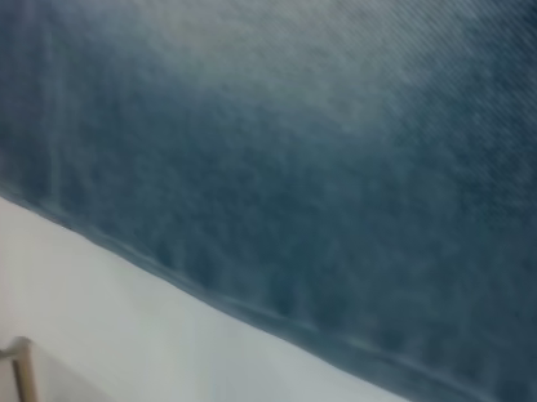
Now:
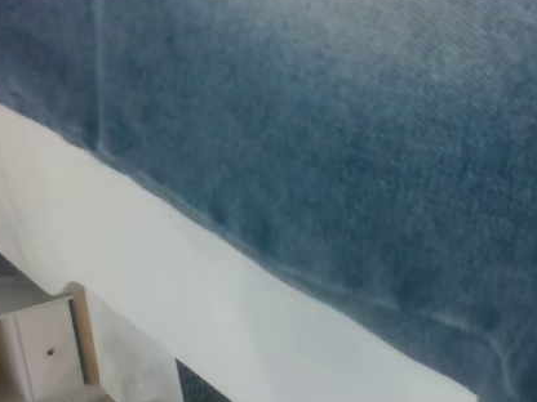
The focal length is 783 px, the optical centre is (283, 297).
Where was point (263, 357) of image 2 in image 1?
[206, 396]
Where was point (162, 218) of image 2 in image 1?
[110, 269]
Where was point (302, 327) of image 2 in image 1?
[241, 366]
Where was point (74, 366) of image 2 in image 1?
out of view
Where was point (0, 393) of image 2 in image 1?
out of view
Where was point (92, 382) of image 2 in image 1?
out of view
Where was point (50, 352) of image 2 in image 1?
out of view
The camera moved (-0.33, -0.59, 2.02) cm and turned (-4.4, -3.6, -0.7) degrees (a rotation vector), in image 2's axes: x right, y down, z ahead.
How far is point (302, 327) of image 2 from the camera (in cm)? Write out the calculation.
Same point in image 1: (241, 366)
Lens distortion: small
Without the rotation = (241, 366) rotated by (4.4, 3.6, 0.7) degrees = (290, 305)
Shift in y = 305 - 327 = -22 px
Pixels from centre = 305 - 297 = 8 px
Depth = (focal length · move down - pixels from centre · move ahead) / shift = (783 · (-0.59) - 8 · 2.02) / (-22) = (-461.97 - 16.16) / (-22) = -478.13 / (-22) = 21.7 cm
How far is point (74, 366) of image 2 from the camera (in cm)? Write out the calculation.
Same point in image 1: out of view, so can't triangulate
Depth by eye ≈ 229.7 cm
